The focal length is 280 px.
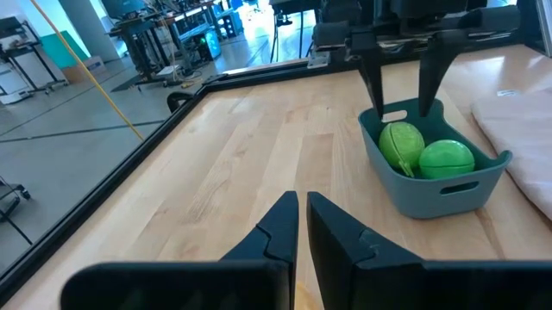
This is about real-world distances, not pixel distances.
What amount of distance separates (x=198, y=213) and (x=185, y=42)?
13.958 ft

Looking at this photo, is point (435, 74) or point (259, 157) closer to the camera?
point (435, 74)

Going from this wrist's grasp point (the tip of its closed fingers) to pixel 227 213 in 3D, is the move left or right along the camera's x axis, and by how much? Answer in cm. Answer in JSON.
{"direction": "left", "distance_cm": 7.4}

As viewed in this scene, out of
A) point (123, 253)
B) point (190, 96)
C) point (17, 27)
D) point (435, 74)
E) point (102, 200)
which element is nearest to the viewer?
point (435, 74)

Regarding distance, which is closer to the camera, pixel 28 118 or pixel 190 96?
pixel 190 96

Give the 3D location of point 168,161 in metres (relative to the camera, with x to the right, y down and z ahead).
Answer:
(-0.200, 0.005, 0.510)

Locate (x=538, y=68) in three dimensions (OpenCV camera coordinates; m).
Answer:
(0.453, -0.157, 0.482)

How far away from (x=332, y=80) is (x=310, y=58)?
0.465ft

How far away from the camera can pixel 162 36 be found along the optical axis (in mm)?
4019

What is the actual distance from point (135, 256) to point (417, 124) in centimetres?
37.9

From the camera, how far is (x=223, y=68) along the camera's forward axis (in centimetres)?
356.2

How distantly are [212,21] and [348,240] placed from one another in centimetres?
499.3

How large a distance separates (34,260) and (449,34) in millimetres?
530

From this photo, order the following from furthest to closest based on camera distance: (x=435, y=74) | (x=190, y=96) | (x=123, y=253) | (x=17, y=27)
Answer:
1. (x=17, y=27)
2. (x=190, y=96)
3. (x=123, y=253)
4. (x=435, y=74)

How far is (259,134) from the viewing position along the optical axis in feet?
1.686

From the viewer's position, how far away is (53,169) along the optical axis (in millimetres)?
2591

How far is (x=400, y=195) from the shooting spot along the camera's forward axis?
0.262 meters

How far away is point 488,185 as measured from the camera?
237 millimetres

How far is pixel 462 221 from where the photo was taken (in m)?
0.265

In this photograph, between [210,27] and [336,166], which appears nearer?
[336,166]

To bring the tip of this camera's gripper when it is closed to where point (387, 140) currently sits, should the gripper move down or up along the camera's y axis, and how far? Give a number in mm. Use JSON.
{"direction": "up", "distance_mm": 39}

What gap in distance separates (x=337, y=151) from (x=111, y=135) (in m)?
3.191

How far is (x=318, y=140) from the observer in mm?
449

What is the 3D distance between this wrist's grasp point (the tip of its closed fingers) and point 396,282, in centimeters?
6.7

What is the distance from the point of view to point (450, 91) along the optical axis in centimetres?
48.6

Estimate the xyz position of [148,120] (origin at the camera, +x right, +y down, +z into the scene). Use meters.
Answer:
(-1.383, -0.403, 2.982)

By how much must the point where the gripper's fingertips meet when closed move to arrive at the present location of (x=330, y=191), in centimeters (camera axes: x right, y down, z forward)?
(5.5, 2.2, 23.5)
